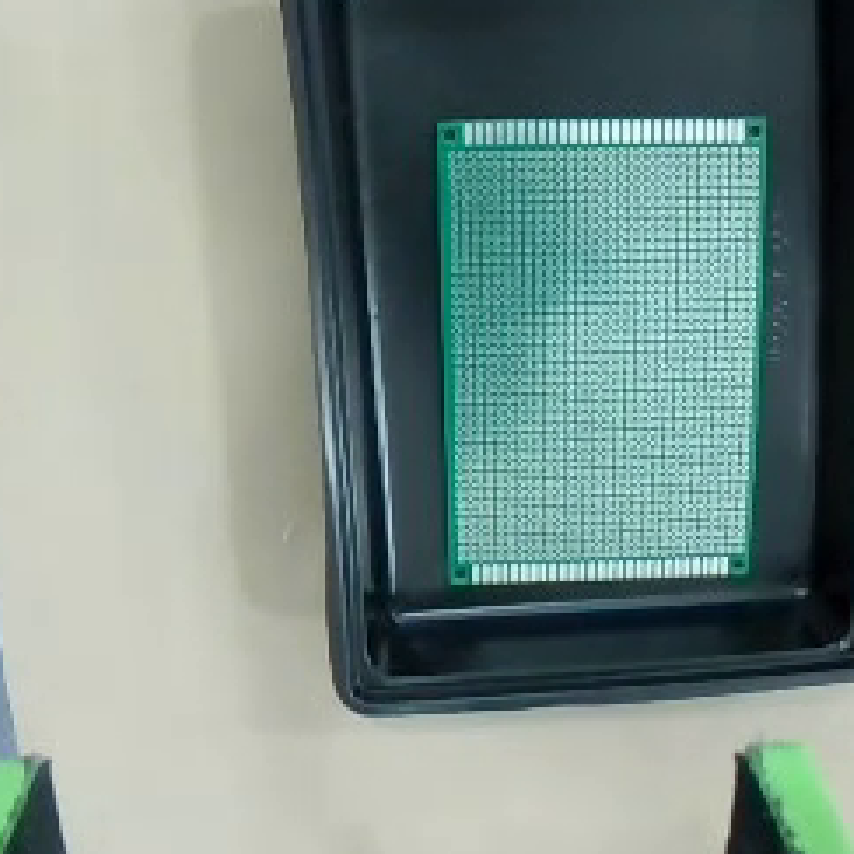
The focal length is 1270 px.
Estimate the actual length of the BCB.
4.7 in
What's the actual width across the BCB?
3.2 in
